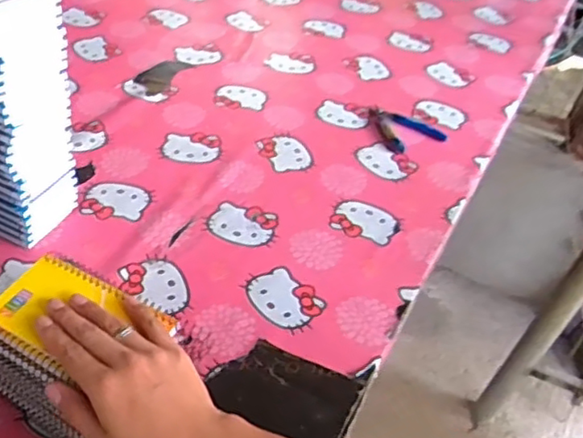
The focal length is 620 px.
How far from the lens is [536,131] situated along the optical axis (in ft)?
6.483

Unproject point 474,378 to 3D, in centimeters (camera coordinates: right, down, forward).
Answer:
(53.8, 48.2, 195.1)

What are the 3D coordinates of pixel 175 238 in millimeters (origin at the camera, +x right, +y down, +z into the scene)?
(-138, 23, 738)

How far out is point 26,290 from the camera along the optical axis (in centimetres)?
47.2

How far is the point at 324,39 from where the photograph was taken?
123.1 cm

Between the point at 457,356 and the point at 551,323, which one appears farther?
the point at 457,356

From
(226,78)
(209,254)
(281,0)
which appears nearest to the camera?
(209,254)

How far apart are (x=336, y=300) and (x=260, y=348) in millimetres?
119

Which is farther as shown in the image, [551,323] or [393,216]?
[551,323]

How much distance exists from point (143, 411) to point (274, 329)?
0.274 m

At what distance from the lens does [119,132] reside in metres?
0.885

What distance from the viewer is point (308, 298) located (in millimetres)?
703

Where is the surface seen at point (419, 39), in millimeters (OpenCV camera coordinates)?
(231, -331, 1280)

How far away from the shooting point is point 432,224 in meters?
0.853

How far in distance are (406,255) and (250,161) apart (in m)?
0.248

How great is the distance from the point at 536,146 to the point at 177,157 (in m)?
1.423

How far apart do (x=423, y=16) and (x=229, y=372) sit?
3.415 ft

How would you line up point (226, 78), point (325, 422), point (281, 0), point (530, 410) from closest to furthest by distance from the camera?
1. point (325, 422)
2. point (226, 78)
3. point (281, 0)
4. point (530, 410)

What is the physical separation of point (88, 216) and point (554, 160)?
5.195ft

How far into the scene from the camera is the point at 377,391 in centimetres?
166.2

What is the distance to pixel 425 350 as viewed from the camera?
192.9 centimetres

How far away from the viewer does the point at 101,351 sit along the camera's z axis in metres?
0.421

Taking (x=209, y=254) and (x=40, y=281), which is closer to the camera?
(x=40, y=281)
